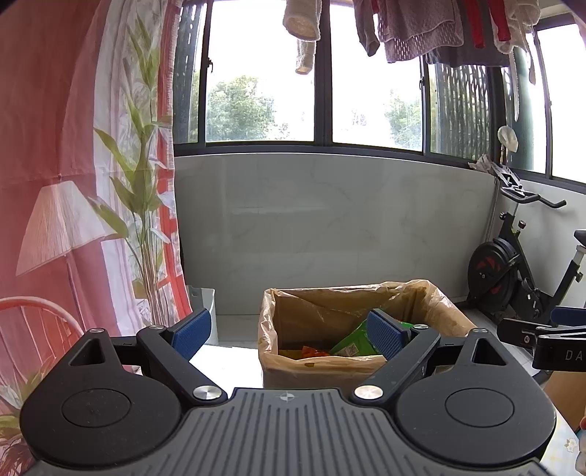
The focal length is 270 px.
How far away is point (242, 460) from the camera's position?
0.039 metres

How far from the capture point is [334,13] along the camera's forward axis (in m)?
1.313

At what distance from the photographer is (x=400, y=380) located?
0.064 meters

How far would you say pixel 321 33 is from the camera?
4.451ft

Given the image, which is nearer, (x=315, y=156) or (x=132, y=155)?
(x=132, y=155)

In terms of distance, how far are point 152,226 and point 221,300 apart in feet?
3.506

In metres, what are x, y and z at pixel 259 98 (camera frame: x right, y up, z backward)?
(-0.173, 0.895, -1.474)

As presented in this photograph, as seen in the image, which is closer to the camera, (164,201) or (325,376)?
(325,376)

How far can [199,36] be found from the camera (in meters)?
1.304

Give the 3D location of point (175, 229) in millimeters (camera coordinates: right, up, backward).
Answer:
(-360, 56, -829)

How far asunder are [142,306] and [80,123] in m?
0.461

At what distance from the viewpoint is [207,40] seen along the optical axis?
1292 mm

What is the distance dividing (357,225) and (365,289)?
1.187 metres

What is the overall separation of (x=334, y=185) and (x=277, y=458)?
1.561m

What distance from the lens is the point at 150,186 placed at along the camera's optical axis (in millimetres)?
650

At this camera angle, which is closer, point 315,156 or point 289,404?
point 289,404

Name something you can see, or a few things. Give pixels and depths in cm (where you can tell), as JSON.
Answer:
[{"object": "white bin", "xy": [203, 304]}, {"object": "lamp", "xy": [70, 185], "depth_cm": 35.1}, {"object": "tan plastic bag", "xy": [318, 362], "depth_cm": 28.2}, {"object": "green snack bag", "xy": [351, 342], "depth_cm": 41.3}]

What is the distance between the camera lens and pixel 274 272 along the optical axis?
1.648m
